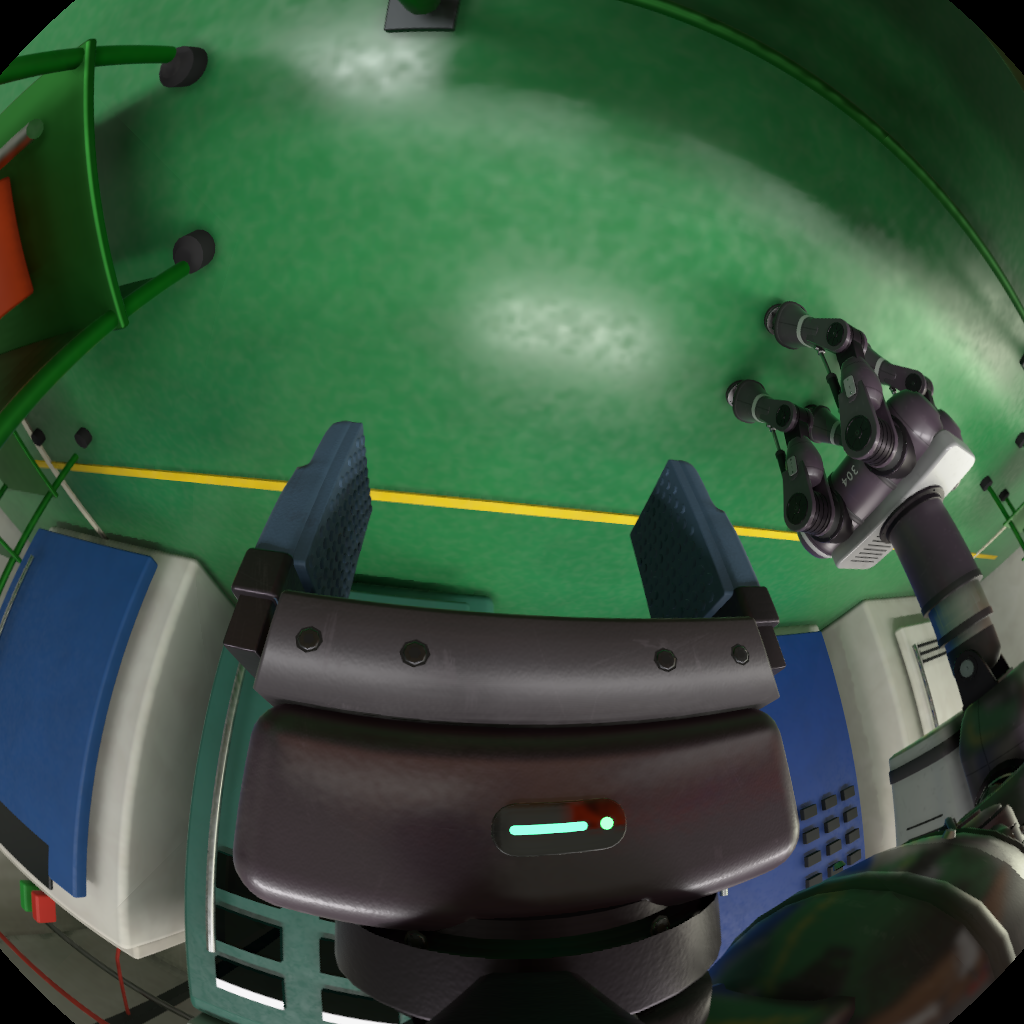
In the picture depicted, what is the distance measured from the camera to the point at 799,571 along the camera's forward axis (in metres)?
1.945

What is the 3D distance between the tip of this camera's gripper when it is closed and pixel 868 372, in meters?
0.851

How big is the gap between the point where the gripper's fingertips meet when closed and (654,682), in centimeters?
8.2

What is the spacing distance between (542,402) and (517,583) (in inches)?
40.79

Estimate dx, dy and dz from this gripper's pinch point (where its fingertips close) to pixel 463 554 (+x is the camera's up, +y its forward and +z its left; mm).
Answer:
(-193, 1606, 210)

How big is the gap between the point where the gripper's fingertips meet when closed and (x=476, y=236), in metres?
0.884

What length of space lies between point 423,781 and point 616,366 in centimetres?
112.1

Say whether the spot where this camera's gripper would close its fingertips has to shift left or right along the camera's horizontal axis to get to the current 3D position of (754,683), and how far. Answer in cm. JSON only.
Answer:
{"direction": "right", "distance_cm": 4.6}

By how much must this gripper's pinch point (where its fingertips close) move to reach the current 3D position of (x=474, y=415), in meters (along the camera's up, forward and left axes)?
(0.276, 1.040, 0.111)

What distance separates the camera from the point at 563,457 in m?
1.302

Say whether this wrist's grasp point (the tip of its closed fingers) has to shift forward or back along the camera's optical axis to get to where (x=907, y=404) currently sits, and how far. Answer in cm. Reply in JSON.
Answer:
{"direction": "forward", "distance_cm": 37.4}

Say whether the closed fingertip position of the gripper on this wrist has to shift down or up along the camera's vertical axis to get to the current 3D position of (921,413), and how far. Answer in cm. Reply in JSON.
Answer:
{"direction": "up", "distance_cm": 18.1}

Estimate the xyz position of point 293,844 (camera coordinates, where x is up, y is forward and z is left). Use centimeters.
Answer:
(-4.4, 3.5, 2.9)

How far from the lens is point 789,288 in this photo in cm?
79.3

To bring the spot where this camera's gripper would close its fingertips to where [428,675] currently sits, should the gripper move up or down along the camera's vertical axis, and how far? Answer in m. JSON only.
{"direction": "down", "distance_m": 0.034}

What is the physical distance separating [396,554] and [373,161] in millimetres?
1491

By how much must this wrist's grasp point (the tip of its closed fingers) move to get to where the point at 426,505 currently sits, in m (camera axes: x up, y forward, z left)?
(0.015, 1.354, 0.318)

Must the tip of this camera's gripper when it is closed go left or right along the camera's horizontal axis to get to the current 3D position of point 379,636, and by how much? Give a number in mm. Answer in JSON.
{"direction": "left", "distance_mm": 22}

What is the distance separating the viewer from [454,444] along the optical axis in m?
1.258

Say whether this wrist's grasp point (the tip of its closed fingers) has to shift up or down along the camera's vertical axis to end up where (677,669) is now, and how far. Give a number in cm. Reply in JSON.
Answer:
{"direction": "down", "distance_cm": 3.7}
